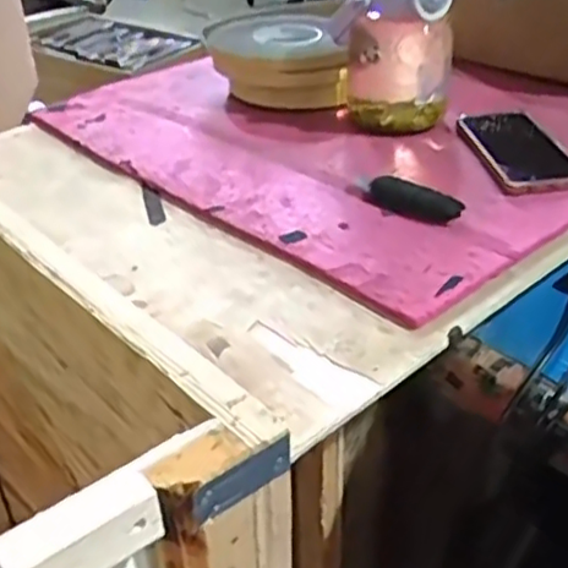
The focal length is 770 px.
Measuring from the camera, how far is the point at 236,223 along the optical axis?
2.204 ft

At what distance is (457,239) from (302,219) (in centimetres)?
13.3

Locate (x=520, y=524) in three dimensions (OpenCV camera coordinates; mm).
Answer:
(303, 307, 967)

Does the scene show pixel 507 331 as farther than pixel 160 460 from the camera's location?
Yes

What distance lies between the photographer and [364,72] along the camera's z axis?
0.77 m

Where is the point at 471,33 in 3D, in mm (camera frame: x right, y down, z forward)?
(228, -304, 936)

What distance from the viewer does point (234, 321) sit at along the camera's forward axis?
1.854 ft

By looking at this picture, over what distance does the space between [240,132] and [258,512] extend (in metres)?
0.50

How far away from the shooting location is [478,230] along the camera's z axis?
63.5 cm

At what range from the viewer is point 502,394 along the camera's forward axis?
1.938 ft

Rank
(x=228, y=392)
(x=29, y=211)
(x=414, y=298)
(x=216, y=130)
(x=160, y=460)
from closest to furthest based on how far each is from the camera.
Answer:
1. (x=160, y=460)
2. (x=228, y=392)
3. (x=414, y=298)
4. (x=29, y=211)
5. (x=216, y=130)

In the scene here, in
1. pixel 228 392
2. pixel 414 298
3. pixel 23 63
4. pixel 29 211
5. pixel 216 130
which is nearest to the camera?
pixel 228 392

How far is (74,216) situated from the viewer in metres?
0.70

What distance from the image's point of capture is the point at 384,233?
63.6 centimetres

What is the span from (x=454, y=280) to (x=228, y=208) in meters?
0.22

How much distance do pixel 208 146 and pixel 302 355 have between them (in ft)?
1.07

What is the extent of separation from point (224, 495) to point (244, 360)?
0.559 feet

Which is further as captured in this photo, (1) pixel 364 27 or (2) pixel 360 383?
(1) pixel 364 27

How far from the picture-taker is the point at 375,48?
72.2 centimetres

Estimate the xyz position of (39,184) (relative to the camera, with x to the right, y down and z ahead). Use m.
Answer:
(-0.237, -0.097, 0.756)

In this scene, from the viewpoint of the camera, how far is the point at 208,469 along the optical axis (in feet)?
1.18

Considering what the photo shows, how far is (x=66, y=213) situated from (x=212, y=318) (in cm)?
22.2

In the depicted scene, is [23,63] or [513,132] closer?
[513,132]
